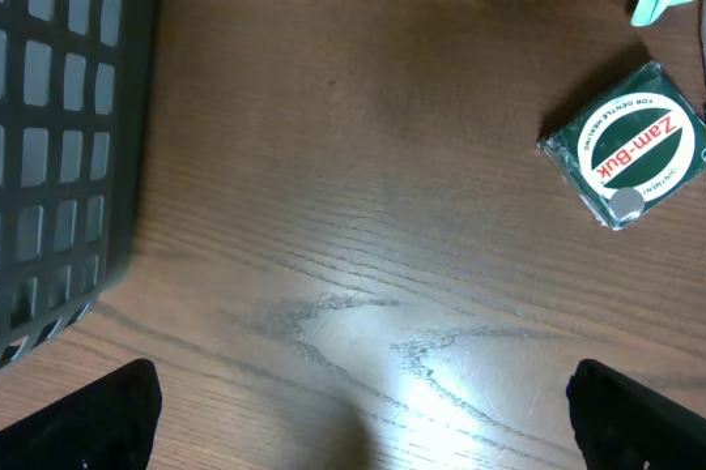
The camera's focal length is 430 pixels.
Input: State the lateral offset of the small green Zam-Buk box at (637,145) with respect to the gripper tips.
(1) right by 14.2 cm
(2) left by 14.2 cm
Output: (1) right by 14.2 cm
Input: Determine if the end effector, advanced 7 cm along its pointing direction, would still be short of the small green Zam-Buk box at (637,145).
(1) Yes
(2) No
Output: (1) Yes
